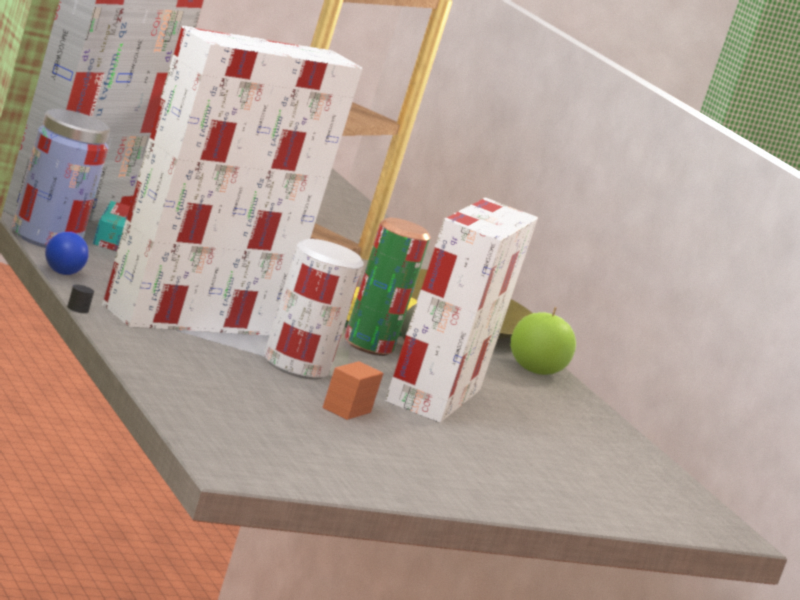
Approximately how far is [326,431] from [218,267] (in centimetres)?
23.5

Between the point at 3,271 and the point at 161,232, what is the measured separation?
3.058m

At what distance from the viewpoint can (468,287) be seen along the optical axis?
7.188 ft

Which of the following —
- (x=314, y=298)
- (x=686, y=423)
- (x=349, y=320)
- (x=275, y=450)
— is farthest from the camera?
(x=686, y=423)

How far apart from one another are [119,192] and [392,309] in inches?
14.72

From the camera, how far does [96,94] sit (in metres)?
2.430

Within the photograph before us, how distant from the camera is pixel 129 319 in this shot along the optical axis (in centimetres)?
221.1

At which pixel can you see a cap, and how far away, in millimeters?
(80, 299), 2203 millimeters

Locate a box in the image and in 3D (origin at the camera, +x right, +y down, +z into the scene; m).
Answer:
[229, 182], at (-0.162, -0.112, 2.213)

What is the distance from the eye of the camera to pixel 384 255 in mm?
2337

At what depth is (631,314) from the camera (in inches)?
109.94

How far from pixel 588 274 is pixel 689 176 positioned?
222mm

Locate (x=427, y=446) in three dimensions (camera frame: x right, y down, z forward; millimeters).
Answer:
(25, 135, 2148)

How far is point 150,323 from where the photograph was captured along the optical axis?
2.224 m

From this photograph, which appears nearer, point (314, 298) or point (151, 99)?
point (314, 298)

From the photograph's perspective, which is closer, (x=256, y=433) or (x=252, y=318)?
(x=256, y=433)

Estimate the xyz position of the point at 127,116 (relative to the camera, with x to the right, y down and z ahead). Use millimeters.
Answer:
(-292, -197, 2493)

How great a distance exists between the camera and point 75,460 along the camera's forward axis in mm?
4250

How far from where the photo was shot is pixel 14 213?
8.012 ft
